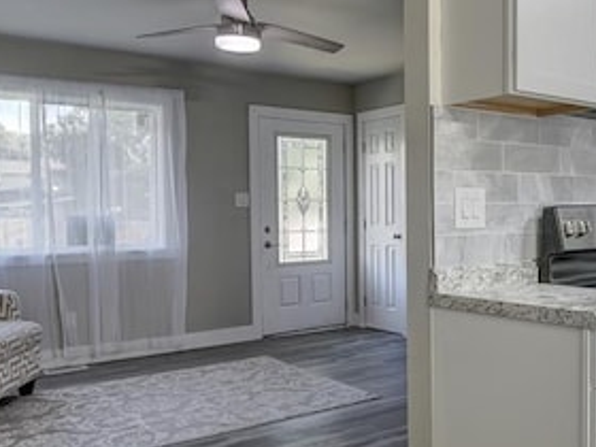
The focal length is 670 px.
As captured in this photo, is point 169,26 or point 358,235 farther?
point 358,235

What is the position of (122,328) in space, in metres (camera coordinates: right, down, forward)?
(-1.31, 0.83, 5.73)

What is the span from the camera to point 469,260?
6.84 ft

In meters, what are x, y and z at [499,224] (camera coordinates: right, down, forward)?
(0.66, 0.00, 2.15)

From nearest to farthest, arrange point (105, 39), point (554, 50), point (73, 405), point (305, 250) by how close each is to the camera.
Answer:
1. point (554, 50)
2. point (73, 405)
3. point (105, 39)
4. point (305, 250)

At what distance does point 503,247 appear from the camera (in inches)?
84.8

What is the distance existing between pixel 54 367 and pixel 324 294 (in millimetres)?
2352

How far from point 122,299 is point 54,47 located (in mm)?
1943

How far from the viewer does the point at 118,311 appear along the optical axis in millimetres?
5706

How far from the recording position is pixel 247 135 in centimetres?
626

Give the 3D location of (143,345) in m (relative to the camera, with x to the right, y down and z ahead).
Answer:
(-1.17, 0.98, 5.80)

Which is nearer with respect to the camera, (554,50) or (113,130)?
(554,50)

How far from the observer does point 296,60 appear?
18.7ft

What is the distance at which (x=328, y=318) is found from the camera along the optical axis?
6658 mm

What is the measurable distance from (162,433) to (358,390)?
122cm

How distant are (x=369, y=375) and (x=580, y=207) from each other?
2755 mm

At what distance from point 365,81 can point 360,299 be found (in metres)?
2.12

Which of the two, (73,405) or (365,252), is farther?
(365,252)

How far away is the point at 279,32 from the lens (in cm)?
387

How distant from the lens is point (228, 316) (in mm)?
6205

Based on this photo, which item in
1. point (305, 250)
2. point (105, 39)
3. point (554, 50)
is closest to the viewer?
point (554, 50)

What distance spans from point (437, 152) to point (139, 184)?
13.4 ft

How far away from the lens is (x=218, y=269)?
6162 mm
